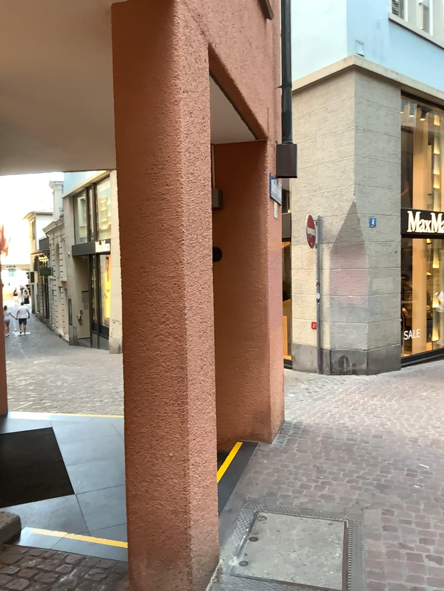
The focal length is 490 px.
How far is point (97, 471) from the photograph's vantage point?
412 cm

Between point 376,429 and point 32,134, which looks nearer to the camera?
point 32,134

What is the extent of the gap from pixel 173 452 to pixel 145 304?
0.65 m

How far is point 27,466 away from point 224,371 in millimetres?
1877

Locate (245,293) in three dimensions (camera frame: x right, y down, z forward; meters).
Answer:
(0.22, 0.04, 4.46)

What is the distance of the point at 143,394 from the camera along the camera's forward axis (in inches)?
82.5

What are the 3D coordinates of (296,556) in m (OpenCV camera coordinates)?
(0.40, 1.43, 2.63)

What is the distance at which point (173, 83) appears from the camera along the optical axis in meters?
2.10

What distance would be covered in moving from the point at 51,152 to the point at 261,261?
2.17 metres

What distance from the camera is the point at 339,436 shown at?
15.5 ft

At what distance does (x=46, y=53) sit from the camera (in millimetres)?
2480

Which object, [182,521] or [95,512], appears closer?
[182,521]

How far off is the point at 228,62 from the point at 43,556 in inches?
119

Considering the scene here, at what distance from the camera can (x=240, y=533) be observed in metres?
2.87

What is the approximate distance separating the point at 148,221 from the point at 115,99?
537 mm

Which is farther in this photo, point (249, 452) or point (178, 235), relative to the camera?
point (249, 452)

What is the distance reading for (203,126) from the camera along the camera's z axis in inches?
89.1

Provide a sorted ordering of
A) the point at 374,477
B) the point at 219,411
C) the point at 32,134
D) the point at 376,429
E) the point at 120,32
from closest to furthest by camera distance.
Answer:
the point at 120,32 → the point at 374,477 → the point at 32,134 → the point at 219,411 → the point at 376,429

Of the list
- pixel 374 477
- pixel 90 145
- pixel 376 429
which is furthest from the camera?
pixel 376 429

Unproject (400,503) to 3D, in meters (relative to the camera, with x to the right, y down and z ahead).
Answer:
(1.19, 1.43, 3.28)

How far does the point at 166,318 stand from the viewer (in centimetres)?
210

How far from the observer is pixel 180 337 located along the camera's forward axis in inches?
84.8

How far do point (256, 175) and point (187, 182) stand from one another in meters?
2.26
